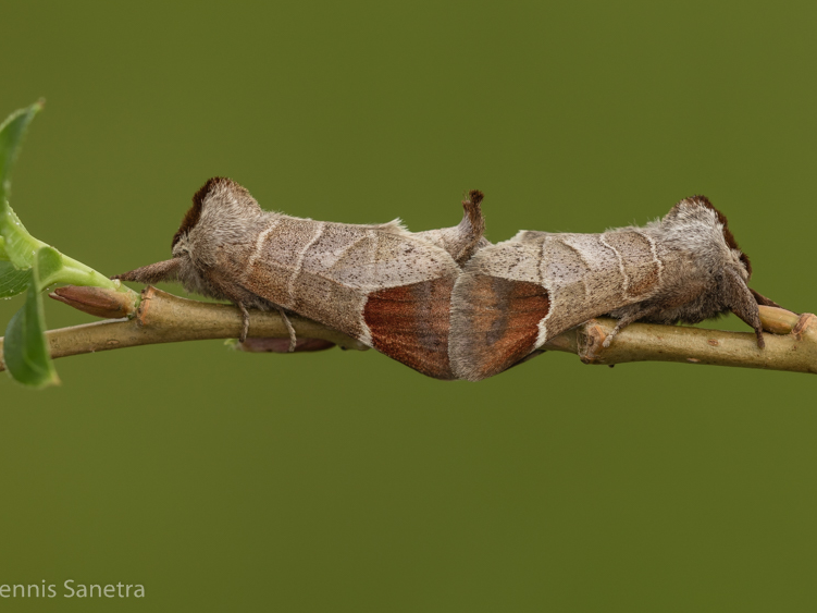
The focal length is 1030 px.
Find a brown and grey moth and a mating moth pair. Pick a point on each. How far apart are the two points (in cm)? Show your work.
Brown and grey moth: at (325, 269), depth ≈ 5.6 cm
Mating moth pair: at (454, 276), depth ≈ 5.6 cm
Difference in the image plane ≈ 0.7 cm
Depth difference = 5.6 − 5.6 = 0.0 cm
Straight-line distance = √(difference in the image plane² + depth difference²) = √(0.7² + 0.0²) = 0.7 cm
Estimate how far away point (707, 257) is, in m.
0.058
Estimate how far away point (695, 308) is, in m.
0.059
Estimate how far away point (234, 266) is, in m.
0.057
